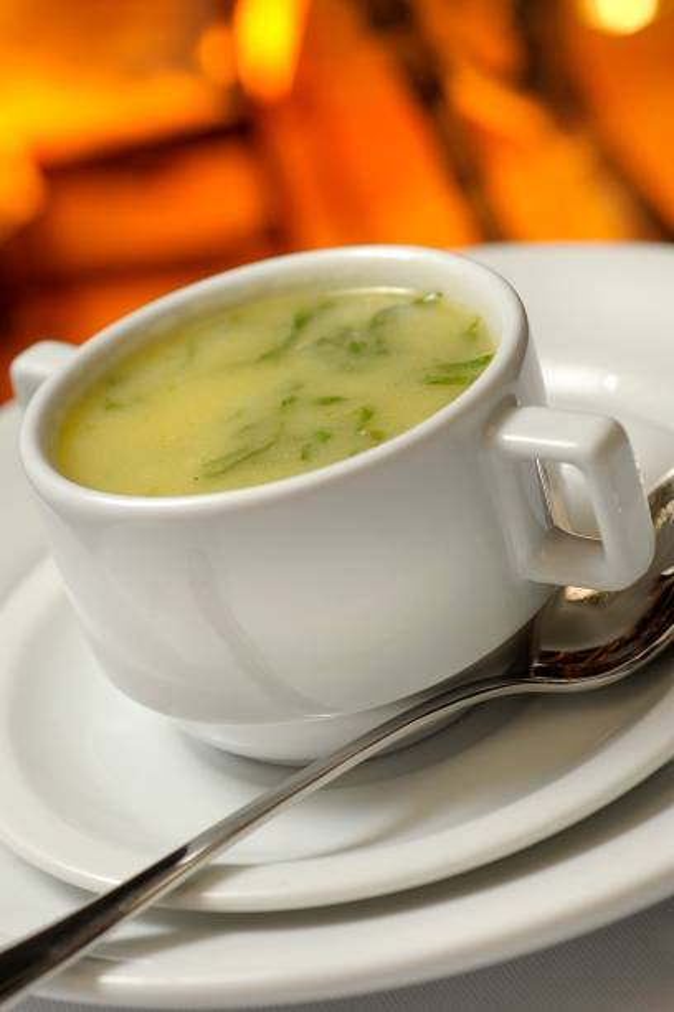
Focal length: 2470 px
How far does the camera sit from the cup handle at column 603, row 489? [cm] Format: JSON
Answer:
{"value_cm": 45.7}
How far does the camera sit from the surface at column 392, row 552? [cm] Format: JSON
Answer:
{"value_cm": 46.4}
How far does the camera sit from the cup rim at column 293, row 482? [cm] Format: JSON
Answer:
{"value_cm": 45.8}
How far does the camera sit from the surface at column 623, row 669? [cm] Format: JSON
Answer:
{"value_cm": 48.5}
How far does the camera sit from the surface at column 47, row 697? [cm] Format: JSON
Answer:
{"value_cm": 53.8}
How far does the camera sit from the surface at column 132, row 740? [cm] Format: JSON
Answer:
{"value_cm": 52.0}
